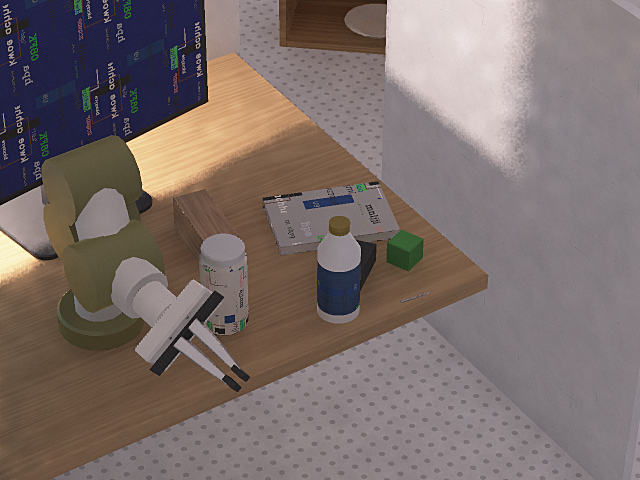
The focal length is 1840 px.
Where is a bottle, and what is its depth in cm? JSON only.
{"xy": [338, 273], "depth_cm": 257.3}
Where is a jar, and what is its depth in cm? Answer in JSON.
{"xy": [226, 280], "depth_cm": 253.9}
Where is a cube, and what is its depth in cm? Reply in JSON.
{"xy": [404, 250], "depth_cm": 270.3}
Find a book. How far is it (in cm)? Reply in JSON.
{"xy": [315, 208], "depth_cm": 281.7}
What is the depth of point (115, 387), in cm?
252.3
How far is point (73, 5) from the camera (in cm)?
263.8
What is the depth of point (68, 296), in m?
2.621
